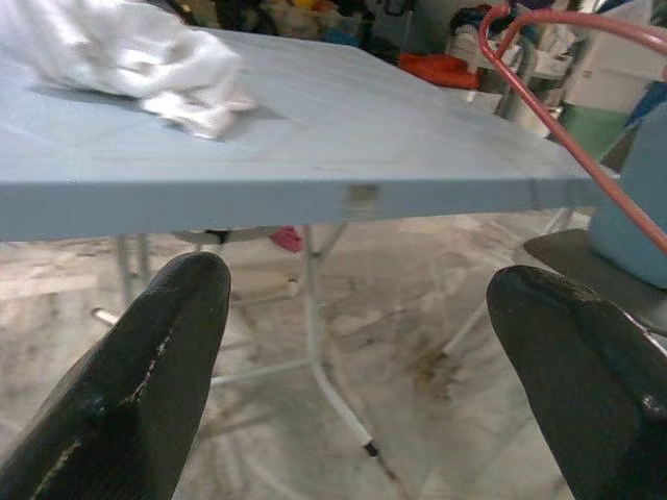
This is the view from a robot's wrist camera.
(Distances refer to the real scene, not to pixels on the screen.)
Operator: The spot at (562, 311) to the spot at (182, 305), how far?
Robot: approx 7 cm
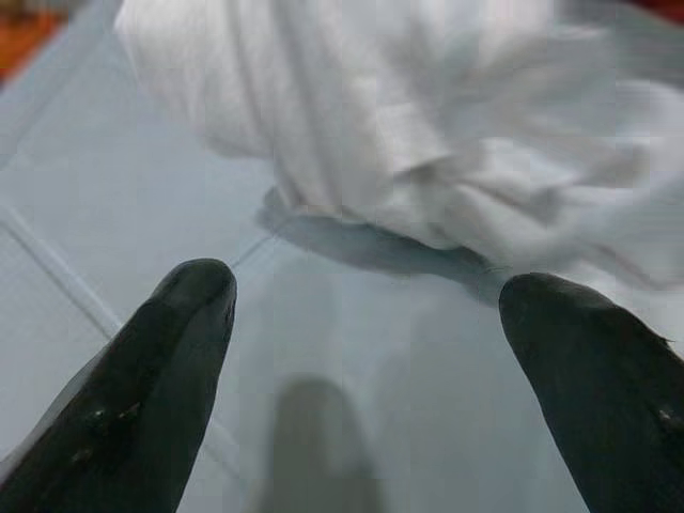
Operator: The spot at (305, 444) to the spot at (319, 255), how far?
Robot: approx 7 cm
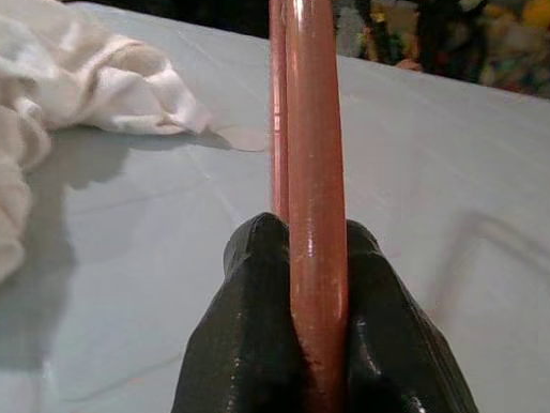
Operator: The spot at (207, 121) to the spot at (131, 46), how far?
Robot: approx 8 cm
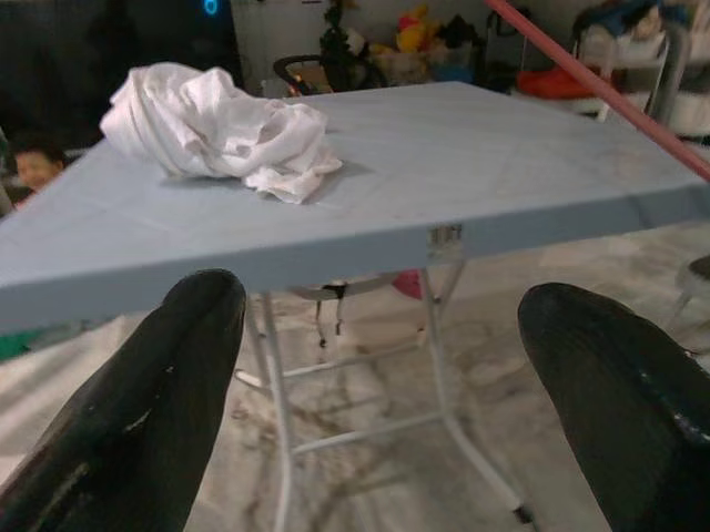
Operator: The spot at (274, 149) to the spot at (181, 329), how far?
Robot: approx 42 cm
